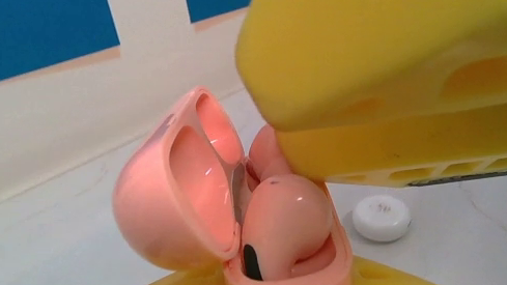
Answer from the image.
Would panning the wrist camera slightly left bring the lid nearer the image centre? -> yes
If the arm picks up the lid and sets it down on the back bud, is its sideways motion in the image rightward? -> yes
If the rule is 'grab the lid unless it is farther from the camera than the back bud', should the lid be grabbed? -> yes
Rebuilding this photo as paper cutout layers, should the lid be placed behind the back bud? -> no
